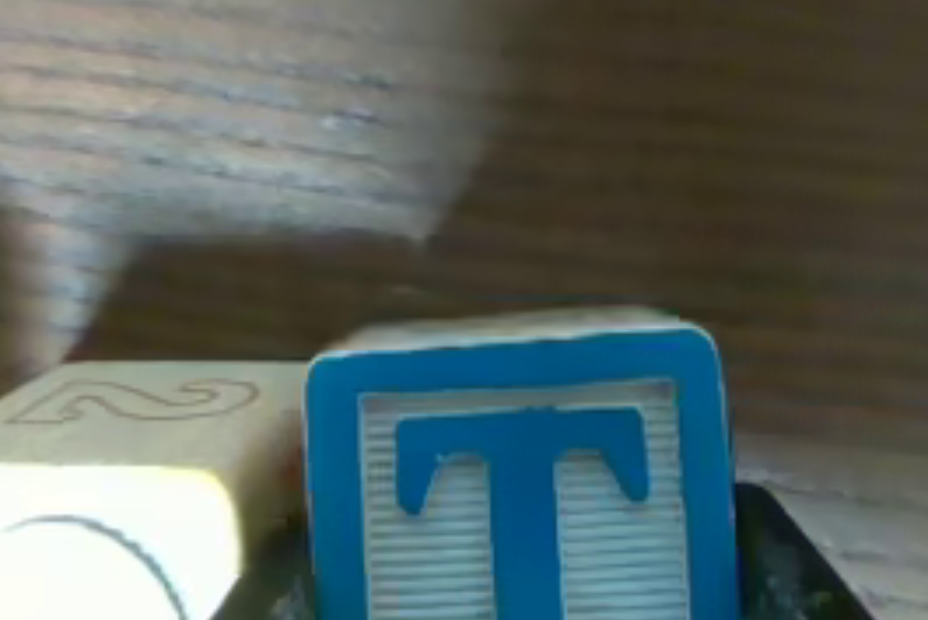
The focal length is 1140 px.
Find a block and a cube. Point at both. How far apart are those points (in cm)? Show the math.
Block: at (523, 534), depth ≈ 8.1 cm
Cube: at (78, 513), depth ≈ 8.6 cm
Offset across the image ≈ 3.4 cm
Depth offset = 8.6 - 8.1 = 0.5 cm
Straight-line distance = √(offset across the image² + depth offset²) = √(3.4² + 0.5²) = 3.4 cm
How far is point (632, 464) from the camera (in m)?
0.082
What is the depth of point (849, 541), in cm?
11.2
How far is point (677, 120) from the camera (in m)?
0.109
